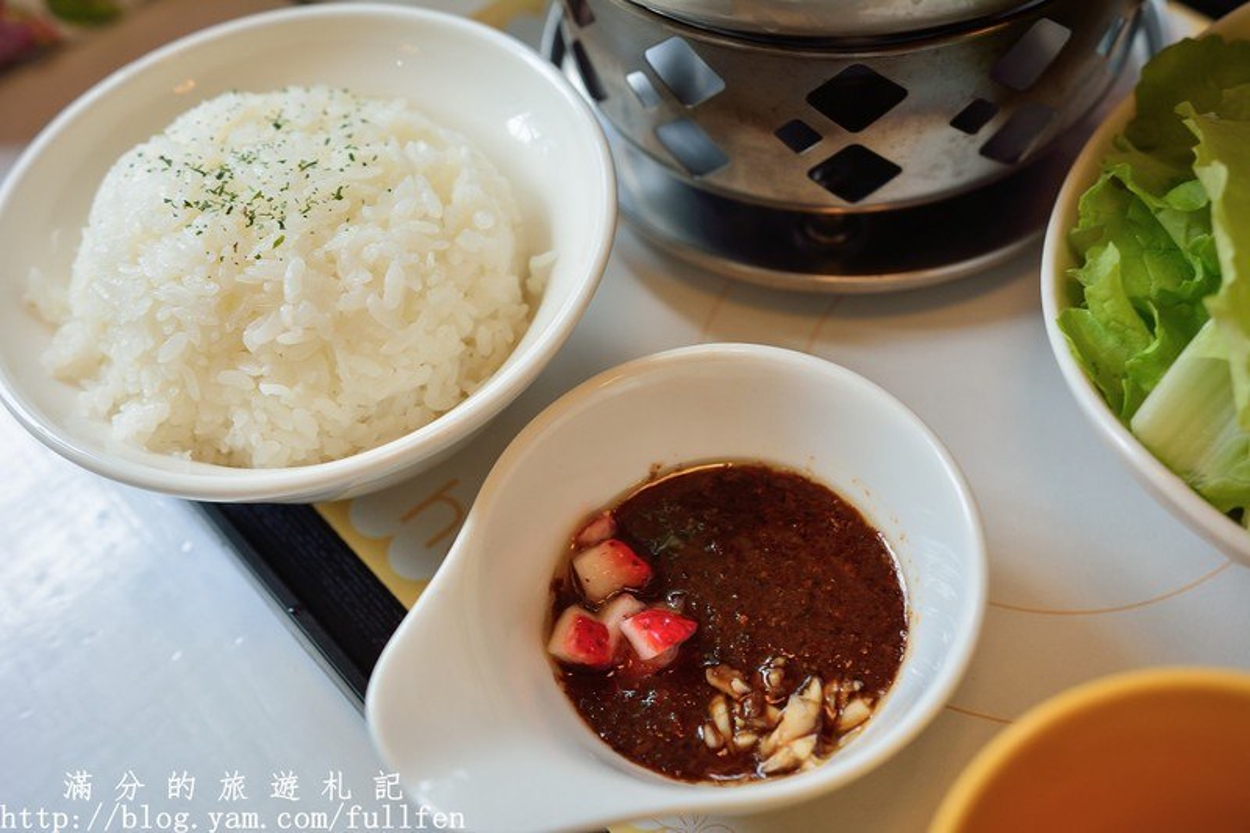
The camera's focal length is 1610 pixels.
Depth estimate for the steamed white rice at (289, 280), please. (in millimetres) A rough figure will do.
340mm.
How far does the black tray at (314, 583) lie from the point of view of this shot in millimetres? A rough figure will do.
357mm.
What is the depth value of point (303, 525) in millimetres? A rough figure will do.
367mm.
